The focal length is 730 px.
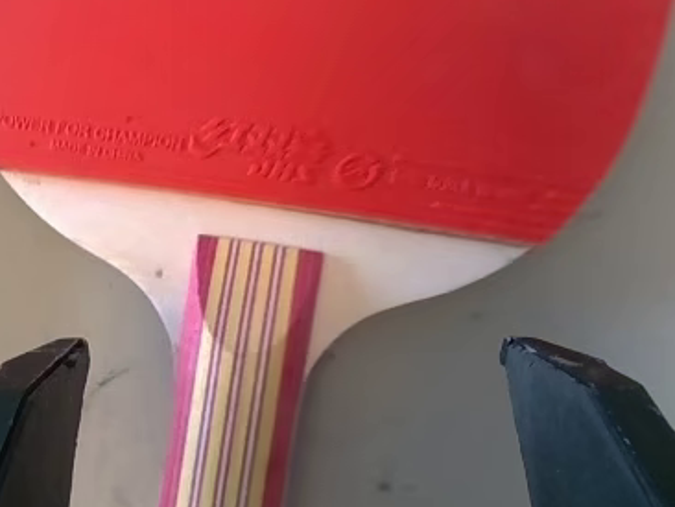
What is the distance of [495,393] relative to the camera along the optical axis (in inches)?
6.46

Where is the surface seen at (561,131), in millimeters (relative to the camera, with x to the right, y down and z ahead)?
(43, -24, 152)

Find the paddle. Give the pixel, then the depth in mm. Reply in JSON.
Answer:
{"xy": [303, 85], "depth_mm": 150}

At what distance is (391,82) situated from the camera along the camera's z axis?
0.151 metres

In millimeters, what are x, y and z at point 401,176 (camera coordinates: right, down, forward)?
(12, -15, 150)

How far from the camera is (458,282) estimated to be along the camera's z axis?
0.151 meters

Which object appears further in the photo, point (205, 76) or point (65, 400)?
point (205, 76)

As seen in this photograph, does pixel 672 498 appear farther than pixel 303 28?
No

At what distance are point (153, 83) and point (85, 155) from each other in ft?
0.067

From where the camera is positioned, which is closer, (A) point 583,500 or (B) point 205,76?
(A) point 583,500

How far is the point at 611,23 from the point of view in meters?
0.155

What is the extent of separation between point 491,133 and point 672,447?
7.7 centimetres

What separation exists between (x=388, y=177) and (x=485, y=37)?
0.111 ft

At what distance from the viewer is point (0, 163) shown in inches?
5.73

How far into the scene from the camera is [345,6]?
0.152 meters

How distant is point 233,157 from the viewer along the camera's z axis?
14.9cm

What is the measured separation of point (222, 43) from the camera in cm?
15.0

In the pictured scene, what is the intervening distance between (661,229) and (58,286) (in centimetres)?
13.5
